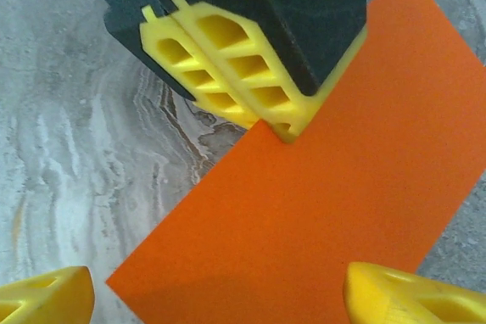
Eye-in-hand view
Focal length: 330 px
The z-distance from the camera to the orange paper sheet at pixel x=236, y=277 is 0.10 m.
